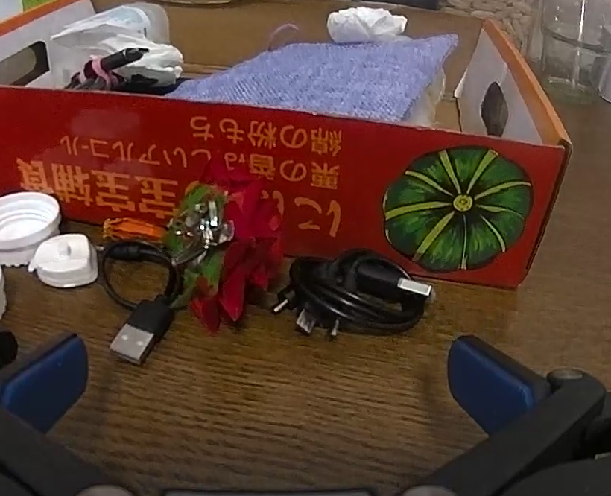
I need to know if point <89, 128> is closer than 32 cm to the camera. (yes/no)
Yes
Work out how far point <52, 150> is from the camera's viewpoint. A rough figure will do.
~23 cm
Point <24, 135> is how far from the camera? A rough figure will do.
~22 cm
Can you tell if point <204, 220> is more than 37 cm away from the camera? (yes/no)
No
